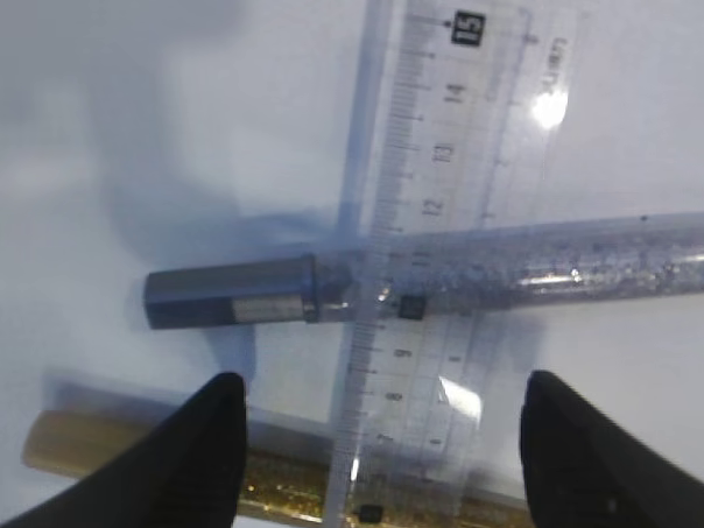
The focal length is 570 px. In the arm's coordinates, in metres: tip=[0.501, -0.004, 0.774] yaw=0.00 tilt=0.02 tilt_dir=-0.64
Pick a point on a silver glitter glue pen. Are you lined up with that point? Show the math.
Silver glitter glue pen: at (466, 281)
Where the gripper would land: (383, 393)
Gap right in the picture ≈ 0.016 m
Gap up in the picture ≈ 0.029 m
Picture right, in the arm's axes = (cos(yaw), sin(yaw)) = (cos(0.00), sin(0.00)) = (1.000, 0.000)
Picture up, in the arm's axes = (-sin(yaw), cos(yaw)) = (0.000, 1.000)
Move = gap right × picture right + gap up × picture up = 0.016 × (1.000, 0.000) + 0.029 × (0.000, 1.000) = (0.016, 0.029) m
Goal = tip + move = (0.501, -0.004) + (0.016, 0.029) = (0.517, 0.025) m
Distance to move = √(0.016² + 0.029²) = 0.033 m
Lined up (within 0.02 m)? 0.033 ≥ 0.02, so no
